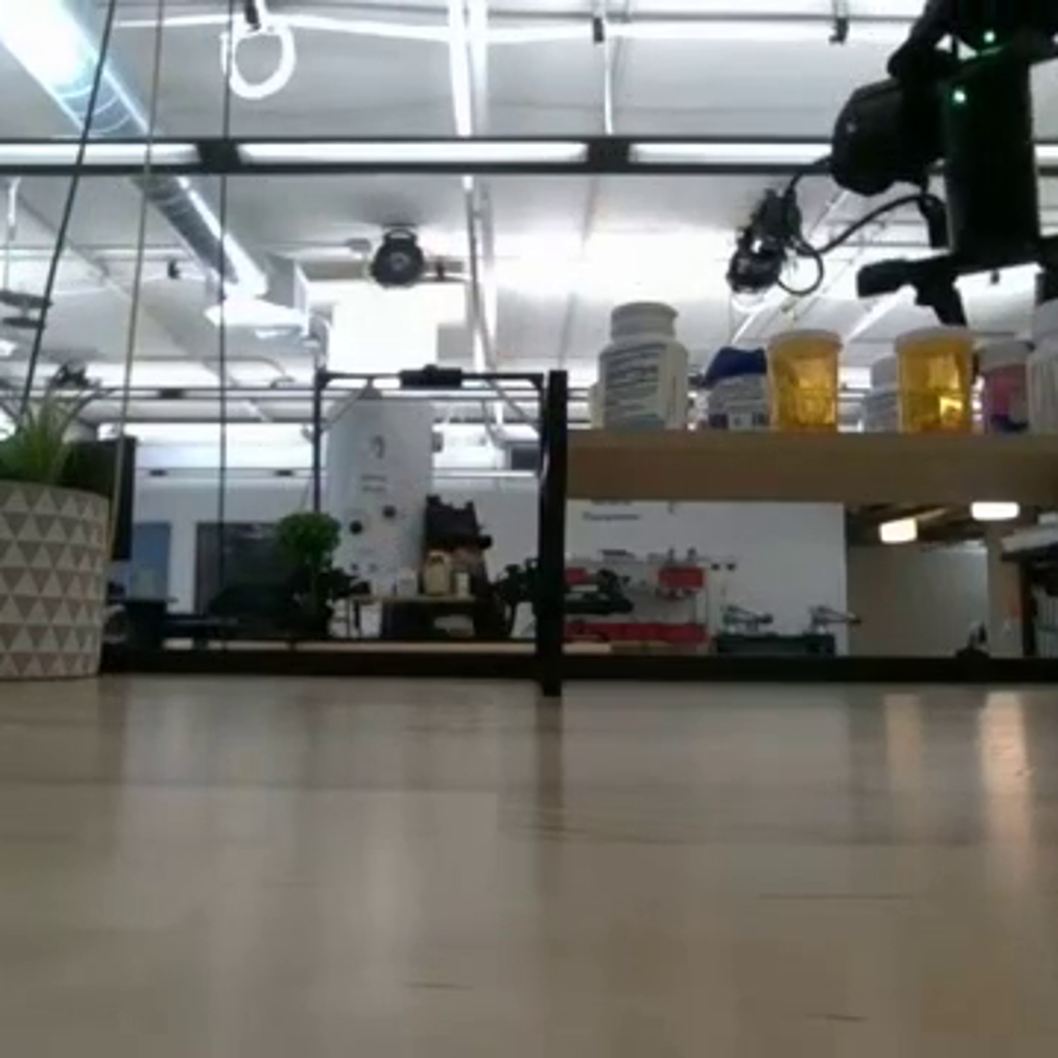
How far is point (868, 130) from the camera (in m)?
0.685
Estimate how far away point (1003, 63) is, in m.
0.606
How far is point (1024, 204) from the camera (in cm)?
63.0
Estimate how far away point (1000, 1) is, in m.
0.607
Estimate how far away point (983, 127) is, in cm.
62.2
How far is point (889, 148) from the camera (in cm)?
67.9
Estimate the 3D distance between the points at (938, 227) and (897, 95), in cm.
10.2
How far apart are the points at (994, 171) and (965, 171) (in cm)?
1.7
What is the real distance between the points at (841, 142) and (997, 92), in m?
0.114
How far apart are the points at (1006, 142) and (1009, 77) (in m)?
0.039
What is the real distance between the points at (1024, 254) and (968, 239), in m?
0.038
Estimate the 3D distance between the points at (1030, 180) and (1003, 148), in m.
0.029
